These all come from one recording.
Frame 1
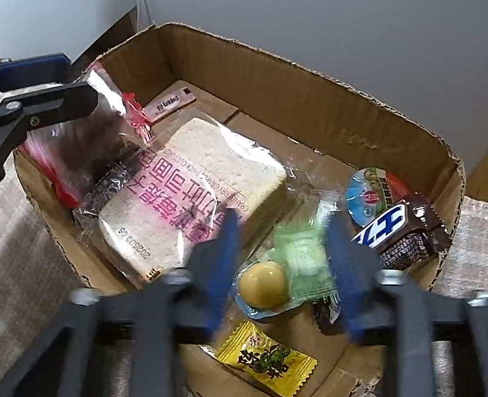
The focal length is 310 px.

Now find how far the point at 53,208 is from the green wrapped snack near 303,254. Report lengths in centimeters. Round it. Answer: ~16 centimetres
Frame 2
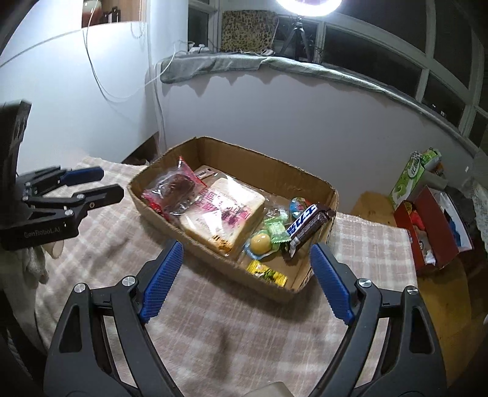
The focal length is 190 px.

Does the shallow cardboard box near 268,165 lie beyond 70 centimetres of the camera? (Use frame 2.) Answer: no
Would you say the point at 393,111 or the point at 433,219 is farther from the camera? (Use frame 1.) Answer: the point at 393,111
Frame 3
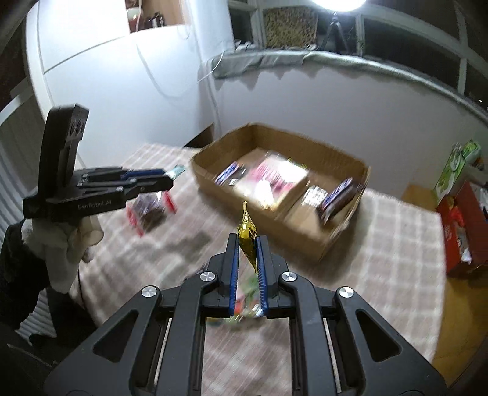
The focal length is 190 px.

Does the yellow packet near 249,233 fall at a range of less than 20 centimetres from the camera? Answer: yes
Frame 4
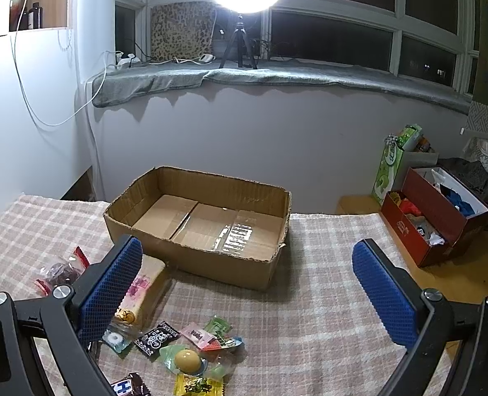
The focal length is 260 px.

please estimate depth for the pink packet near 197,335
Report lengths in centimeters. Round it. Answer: ~25 centimetres
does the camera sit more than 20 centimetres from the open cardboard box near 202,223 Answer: yes
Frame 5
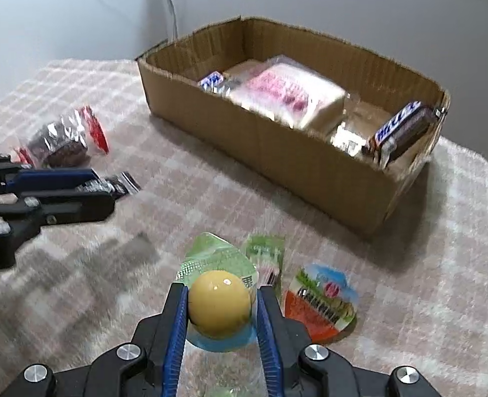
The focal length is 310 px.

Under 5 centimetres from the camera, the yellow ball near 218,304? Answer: no
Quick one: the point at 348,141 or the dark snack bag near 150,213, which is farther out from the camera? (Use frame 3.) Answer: the point at 348,141
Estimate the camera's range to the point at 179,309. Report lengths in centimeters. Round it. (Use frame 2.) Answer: ~18 centimetres
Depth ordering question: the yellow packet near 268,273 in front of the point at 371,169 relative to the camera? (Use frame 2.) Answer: yes
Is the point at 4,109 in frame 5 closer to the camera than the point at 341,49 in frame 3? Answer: yes
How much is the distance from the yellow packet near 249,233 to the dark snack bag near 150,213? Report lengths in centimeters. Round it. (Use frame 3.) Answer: ~23 centimetres
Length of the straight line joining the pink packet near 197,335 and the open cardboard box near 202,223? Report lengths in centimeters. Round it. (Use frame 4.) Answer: ~21 centimetres
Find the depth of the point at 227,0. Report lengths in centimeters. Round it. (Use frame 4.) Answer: ~64 centimetres
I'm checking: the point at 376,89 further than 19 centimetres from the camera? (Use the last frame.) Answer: yes
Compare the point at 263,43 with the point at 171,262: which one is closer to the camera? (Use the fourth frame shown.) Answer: the point at 171,262
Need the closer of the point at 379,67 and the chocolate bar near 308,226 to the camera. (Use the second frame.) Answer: the chocolate bar near 308,226
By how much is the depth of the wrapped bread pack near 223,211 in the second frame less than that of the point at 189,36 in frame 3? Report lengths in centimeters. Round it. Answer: 32 centimetres
